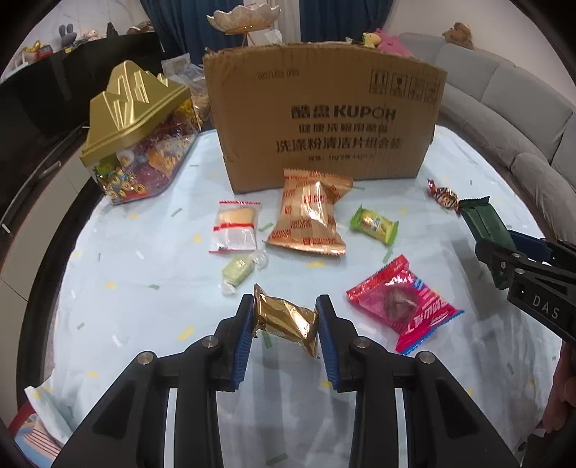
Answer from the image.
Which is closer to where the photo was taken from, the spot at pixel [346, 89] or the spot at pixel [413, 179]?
the spot at pixel [346, 89]
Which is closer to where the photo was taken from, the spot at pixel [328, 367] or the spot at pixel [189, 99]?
the spot at pixel [328, 367]
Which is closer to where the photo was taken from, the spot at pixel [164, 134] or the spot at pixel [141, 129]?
the spot at pixel [141, 129]
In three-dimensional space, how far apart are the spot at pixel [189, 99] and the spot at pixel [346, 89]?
about 29.5cm
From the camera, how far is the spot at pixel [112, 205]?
about 25.3cm
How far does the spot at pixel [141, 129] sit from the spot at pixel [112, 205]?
about 13.7cm
